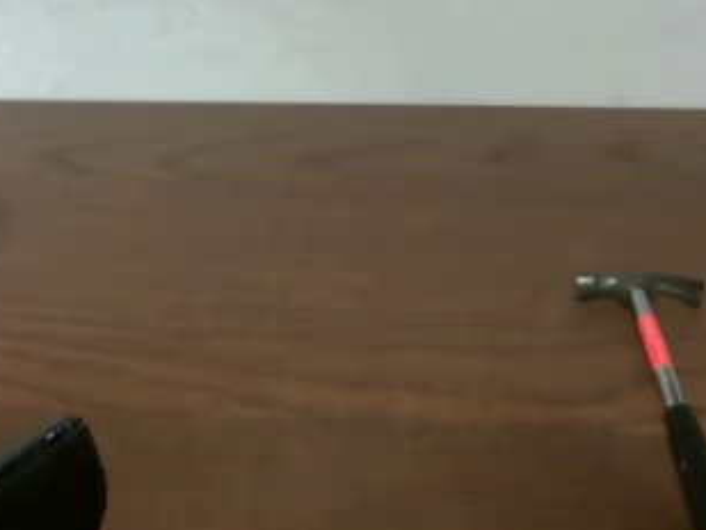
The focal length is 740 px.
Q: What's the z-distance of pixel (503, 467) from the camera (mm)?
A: It's roughly 305 millimeters from the lens.
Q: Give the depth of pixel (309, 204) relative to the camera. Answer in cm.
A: About 49.0 centimeters from the camera.
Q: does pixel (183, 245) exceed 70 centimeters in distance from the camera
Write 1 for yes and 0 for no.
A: 0
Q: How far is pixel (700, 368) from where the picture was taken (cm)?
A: It's 33.8 centimeters away.
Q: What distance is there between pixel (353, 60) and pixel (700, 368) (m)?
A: Looks like 0.376 meters.
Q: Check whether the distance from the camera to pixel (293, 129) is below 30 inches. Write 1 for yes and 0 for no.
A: 1
